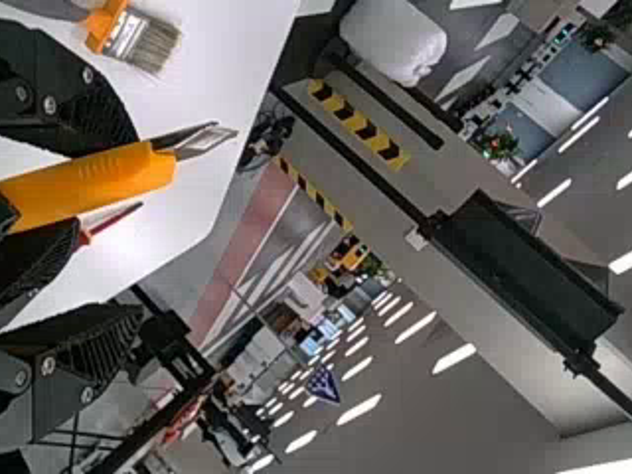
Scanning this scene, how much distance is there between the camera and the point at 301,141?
2.90m

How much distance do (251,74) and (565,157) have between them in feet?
37.21

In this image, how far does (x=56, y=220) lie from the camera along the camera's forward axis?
0.16 m

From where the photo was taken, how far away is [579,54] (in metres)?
11.03

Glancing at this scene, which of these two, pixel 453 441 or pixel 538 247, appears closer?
pixel 538 247

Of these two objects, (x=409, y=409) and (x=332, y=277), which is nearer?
(x=409, y=409)

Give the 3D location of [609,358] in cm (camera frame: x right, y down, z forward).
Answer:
(159.7, 66.6, 245.2)

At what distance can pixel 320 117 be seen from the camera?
276.0 centimetres

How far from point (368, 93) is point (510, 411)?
2831mm

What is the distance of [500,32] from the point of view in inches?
256.57

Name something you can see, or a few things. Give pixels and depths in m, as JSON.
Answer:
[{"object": "cutter", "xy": [97, 180], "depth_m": 0.151}]

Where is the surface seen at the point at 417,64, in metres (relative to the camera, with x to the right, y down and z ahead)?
(0.548, -0.942, 2.364)

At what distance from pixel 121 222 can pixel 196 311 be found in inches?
185.80

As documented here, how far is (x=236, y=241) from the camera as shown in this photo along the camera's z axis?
4.24 m

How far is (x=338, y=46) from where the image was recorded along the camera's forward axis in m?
2.56

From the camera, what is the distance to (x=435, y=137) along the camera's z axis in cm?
243.5

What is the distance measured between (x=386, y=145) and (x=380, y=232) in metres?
0.57
